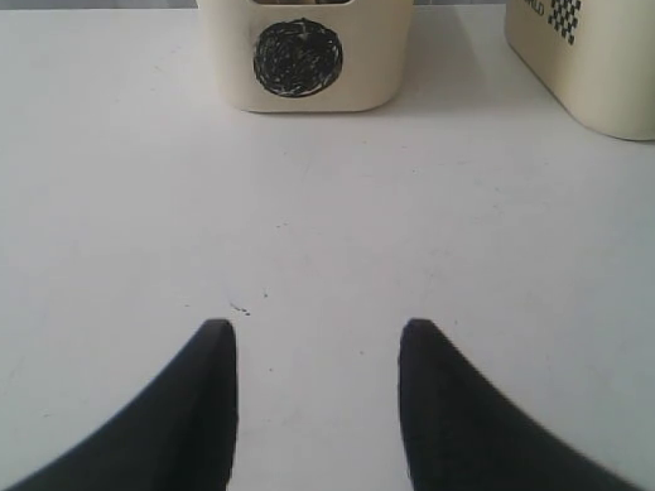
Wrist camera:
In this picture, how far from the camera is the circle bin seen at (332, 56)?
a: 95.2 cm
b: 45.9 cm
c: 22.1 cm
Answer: b
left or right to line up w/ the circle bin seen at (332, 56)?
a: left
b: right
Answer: b
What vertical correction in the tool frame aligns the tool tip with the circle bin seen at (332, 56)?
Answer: Up by 0.9 cm.
